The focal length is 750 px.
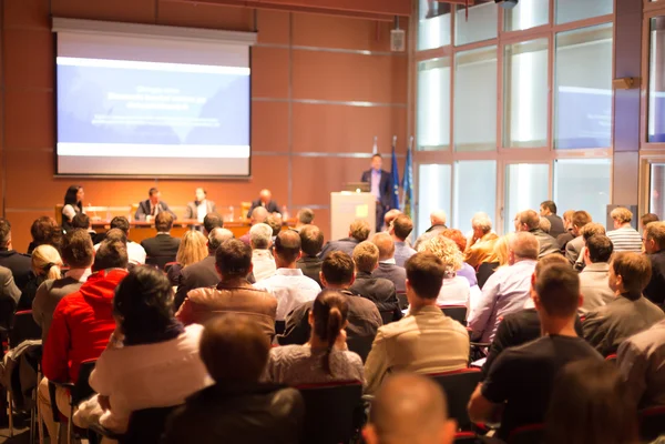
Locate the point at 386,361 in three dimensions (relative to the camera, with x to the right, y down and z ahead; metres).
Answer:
(0.22, 0.58, 3.12)

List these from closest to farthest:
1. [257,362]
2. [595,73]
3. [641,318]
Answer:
[257,362] < [641,318] < [595,73]

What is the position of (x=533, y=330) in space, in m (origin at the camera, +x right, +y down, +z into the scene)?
(0.85, 0.46, 3.16)

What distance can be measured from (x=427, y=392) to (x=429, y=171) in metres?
12.2

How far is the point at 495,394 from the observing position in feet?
8.24

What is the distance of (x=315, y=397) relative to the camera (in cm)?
276

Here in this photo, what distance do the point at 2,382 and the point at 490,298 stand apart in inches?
115

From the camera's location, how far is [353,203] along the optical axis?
1123 centimetres

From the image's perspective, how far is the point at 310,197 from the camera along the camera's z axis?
1295 cm

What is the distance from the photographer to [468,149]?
41.7 ft

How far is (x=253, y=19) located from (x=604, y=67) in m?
5.58

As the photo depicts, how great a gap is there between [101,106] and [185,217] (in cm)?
209

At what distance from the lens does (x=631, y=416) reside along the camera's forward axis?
5.51 feet

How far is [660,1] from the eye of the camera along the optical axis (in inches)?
368

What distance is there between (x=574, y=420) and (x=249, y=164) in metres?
10.9

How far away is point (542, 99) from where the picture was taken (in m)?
11.5

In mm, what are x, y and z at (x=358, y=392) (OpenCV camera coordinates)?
(100, 651, 2867)

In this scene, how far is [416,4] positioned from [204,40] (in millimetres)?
4001

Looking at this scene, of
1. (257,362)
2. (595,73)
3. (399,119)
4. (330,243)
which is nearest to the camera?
(257,362)

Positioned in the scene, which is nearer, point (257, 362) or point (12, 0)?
point (257, 362)

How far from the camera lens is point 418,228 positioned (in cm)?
1366

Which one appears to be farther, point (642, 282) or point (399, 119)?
point (399, 119)

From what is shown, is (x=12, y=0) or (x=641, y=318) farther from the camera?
(x=12, y=0)
